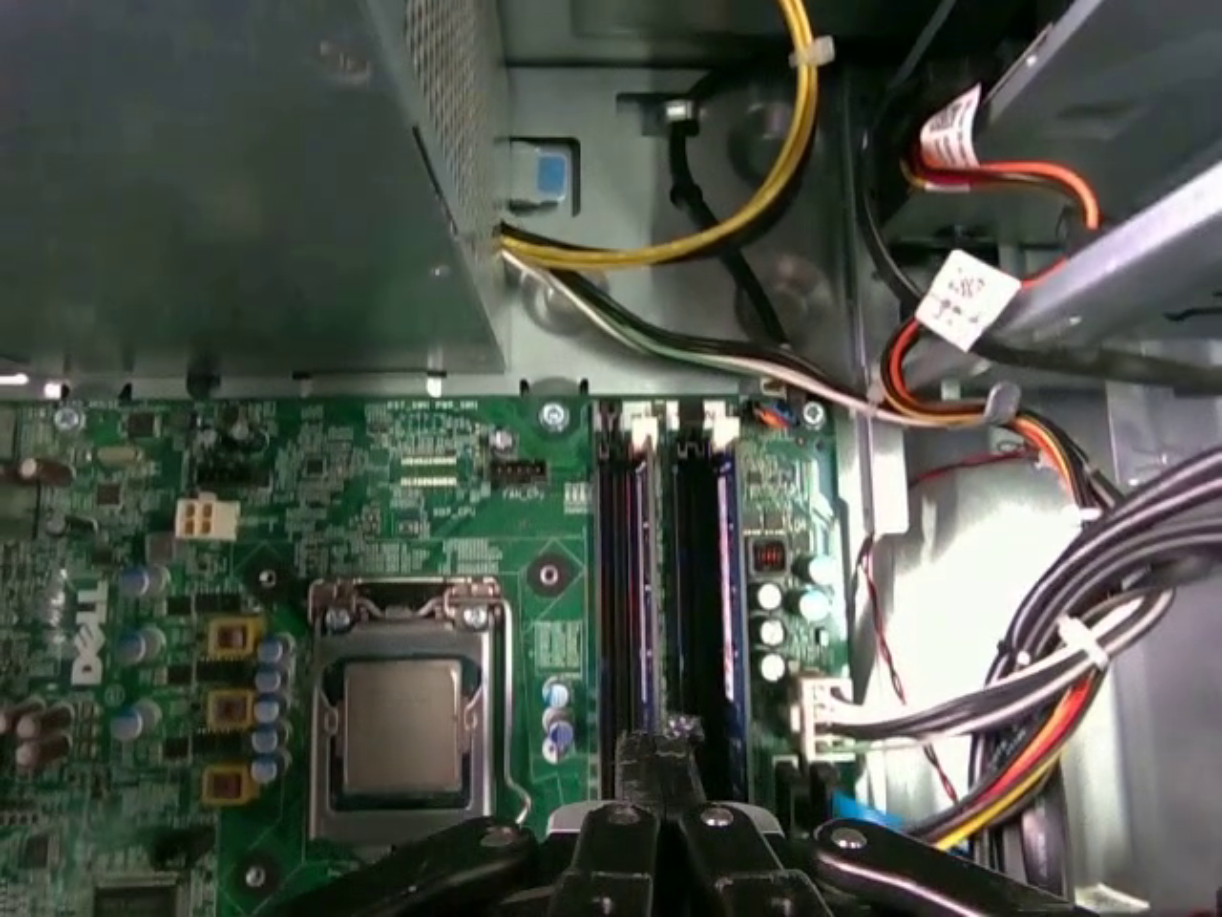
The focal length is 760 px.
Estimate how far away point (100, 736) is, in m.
0.20
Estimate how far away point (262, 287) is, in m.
0.15
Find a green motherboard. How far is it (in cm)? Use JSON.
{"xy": [308, 629], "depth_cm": 20.0}
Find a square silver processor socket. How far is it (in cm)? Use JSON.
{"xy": [405, 744], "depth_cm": 19.2}
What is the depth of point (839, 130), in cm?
23.4
